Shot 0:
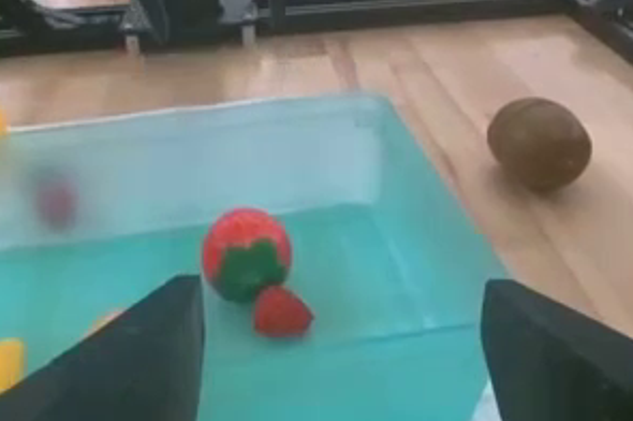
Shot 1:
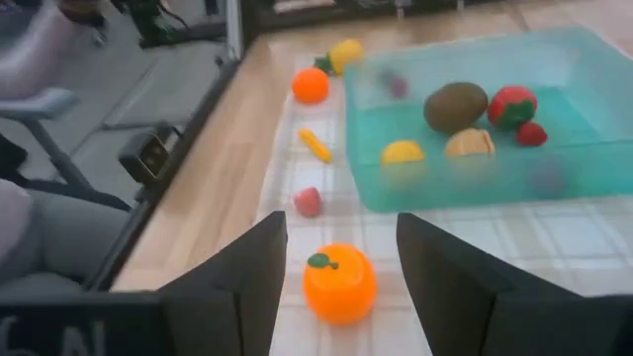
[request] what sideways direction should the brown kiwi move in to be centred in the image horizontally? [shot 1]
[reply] left
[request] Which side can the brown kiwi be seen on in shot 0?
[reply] right
